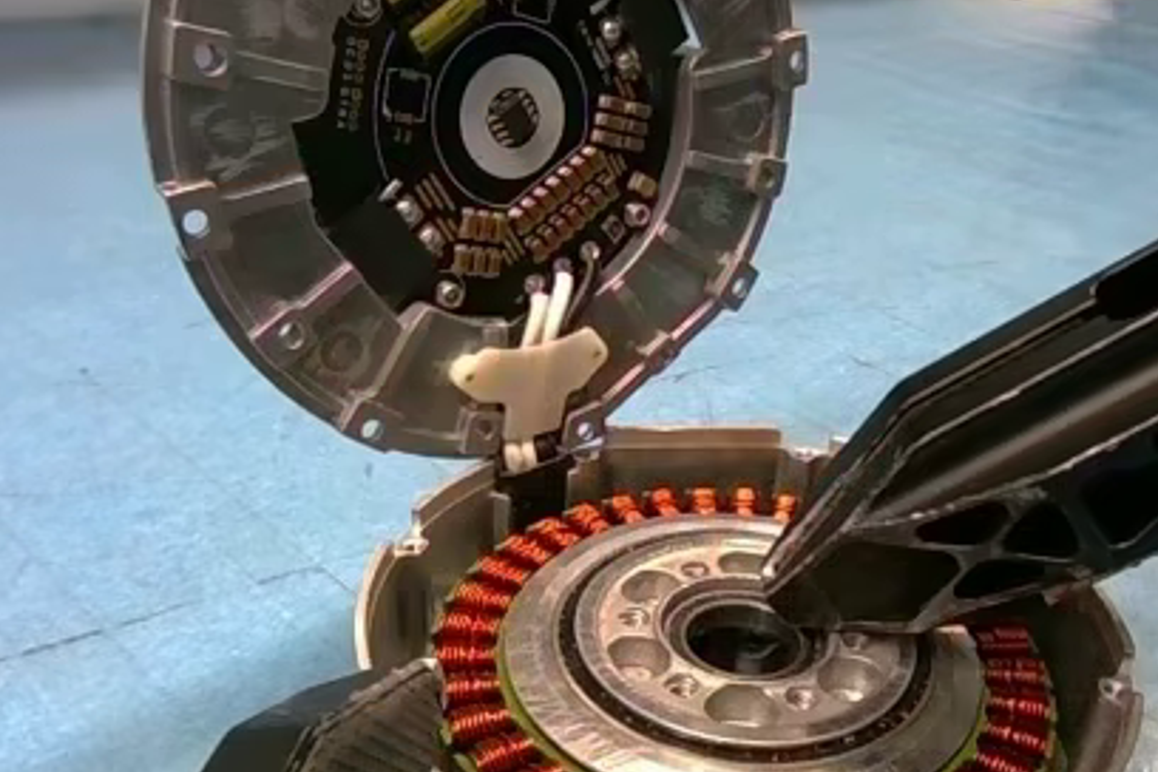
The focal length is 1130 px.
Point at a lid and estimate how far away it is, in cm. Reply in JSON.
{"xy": [472, 83], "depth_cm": 13.7}
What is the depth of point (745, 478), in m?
0.170
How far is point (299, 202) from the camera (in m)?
0.132
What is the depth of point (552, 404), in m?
0.154
